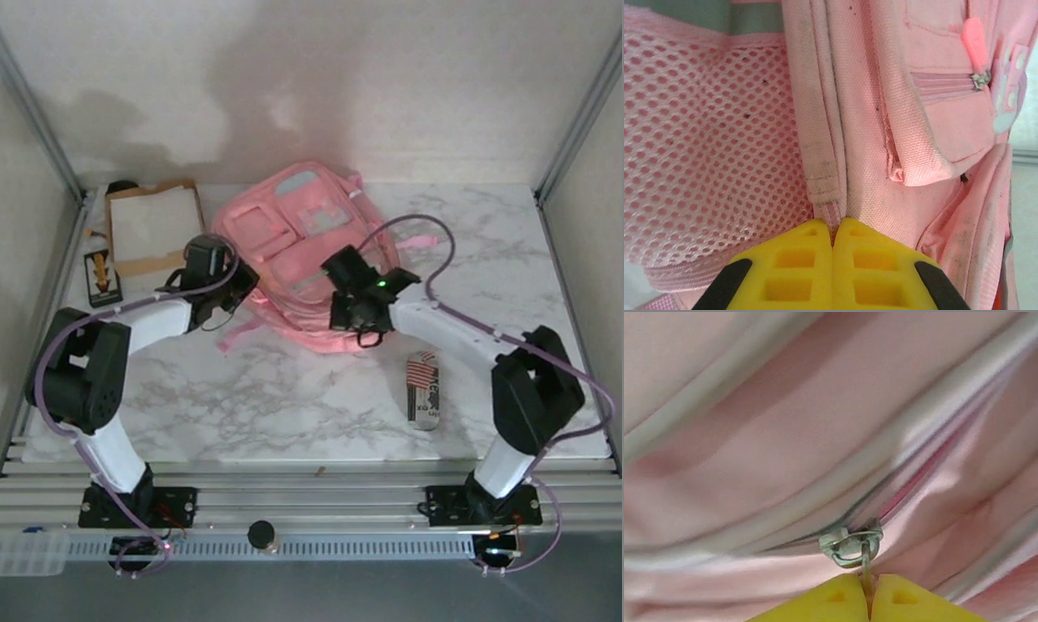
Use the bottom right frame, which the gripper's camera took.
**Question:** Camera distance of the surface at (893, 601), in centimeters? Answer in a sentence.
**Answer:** The surface at (893, 601) is at a depth of 8.1 cm.

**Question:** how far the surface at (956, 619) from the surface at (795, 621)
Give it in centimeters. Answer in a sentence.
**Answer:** The surface at (795, 621) lies at a distance from the surface at (956, 619) of about 2.8 cm.

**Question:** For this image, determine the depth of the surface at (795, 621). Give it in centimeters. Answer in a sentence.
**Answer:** The surface at (795, 621) is at a depth of 7.4 cm.

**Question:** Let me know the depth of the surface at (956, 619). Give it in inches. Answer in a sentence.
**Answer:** The estimated depth of the surface at (956, 619) from the camera is 2.8 in.

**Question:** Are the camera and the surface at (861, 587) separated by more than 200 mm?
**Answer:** nope

